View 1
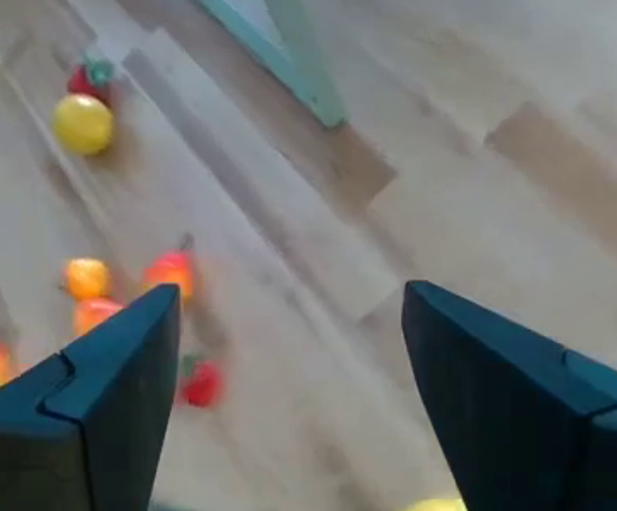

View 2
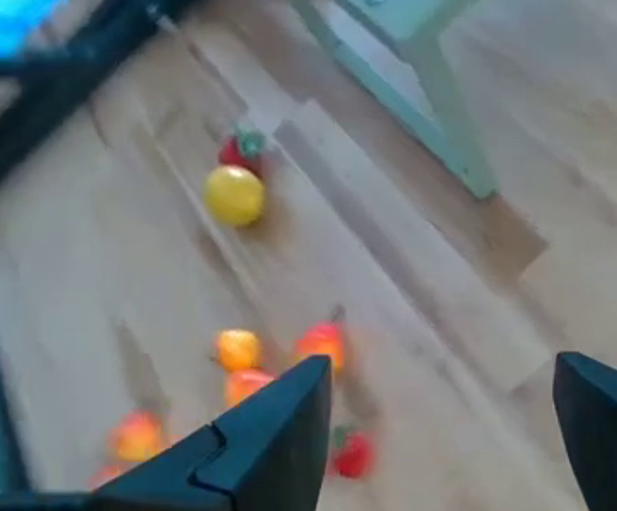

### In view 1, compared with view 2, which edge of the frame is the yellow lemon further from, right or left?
right

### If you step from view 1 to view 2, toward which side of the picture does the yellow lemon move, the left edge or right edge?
right edge

